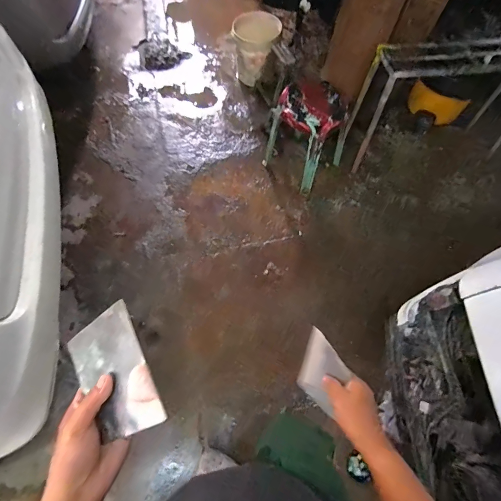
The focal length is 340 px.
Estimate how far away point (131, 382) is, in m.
0.39
